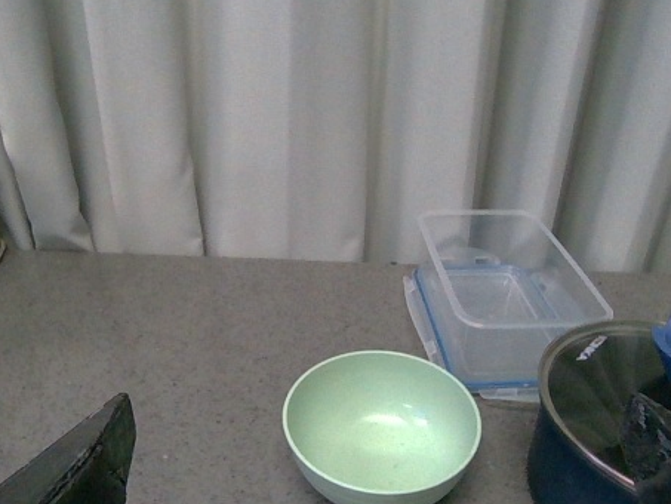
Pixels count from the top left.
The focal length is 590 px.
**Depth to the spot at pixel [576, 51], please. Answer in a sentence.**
It's 583 mm away.

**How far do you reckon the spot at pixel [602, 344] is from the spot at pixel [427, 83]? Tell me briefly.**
Close to 320 mm.

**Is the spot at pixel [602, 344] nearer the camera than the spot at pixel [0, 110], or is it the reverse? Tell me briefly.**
The spot at pixel [602, 344], it seems.

